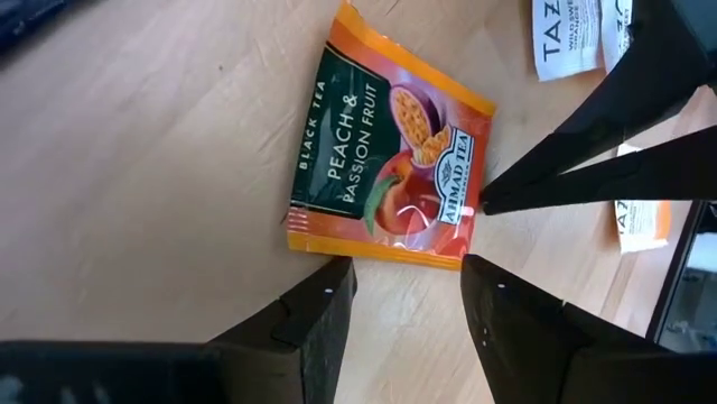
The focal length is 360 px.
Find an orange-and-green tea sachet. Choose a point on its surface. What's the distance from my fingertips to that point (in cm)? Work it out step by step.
Where the fingertips would meet: pixel (395, 269), depth: about 11.0 cm
Orange-and-green tea sachet: pixel (385, 157), depth: about 10.9 cm
Forward = object depth - fingertip depth = 10.9 - 11.0 = -0.1 cm
Right of the fingertips: about -0.3 cm
Down from the fingertips: about -3.3 cm
Straight-line distance = sqrt(forward^2 + right^2 + down^2) = sqrt((-0.1)^2 + (-0.3)^2 + (-3.3)^2) = 3.3 cm
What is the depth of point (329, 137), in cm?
9.9
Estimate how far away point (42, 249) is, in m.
0.07
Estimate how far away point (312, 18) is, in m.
0.09
